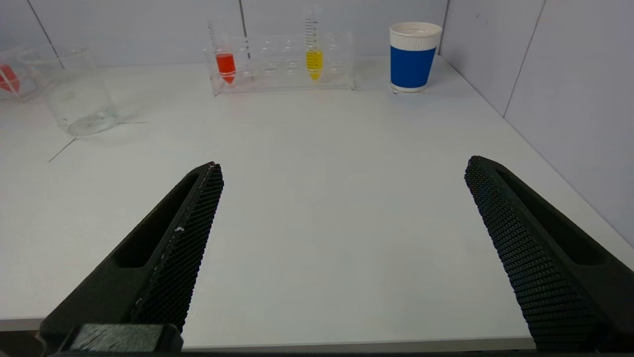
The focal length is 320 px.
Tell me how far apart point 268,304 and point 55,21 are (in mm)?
742

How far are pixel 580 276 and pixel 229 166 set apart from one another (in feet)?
1.132

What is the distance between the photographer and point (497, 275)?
246 millimetres

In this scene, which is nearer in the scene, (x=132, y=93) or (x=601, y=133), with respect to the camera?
(x=601, y=133)

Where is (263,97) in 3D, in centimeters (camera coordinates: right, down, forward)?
(-9.1, -13.7, 52.1)

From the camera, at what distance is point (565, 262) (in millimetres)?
75

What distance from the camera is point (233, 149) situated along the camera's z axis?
40.2cm

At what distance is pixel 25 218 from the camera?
0.316 m

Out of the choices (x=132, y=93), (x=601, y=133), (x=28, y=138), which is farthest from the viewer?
(x=132, y=93)

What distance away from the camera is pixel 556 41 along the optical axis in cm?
34.6

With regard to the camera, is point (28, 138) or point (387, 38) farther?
point (387, 38)

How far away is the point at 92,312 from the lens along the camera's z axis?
0.065 m

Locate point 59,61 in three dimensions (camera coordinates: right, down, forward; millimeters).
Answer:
(-312, -146, 384)

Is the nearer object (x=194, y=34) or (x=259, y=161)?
(x=259, y=161)

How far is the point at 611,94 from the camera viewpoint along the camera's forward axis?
0.929 feet

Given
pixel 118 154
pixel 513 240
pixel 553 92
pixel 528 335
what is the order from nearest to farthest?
pixel 513 240
pixel 528 335
pixel 553 92
pixel 118 154

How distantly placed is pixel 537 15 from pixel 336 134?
0.273m

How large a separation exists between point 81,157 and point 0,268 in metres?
0.172

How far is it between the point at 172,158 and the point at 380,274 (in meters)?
0.286

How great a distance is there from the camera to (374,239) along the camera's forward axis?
0.279 m

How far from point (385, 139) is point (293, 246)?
0.661ft

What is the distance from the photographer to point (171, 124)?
1.521ft

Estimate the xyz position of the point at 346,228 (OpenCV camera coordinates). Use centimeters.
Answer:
(2.5, 4.1, 29.1)
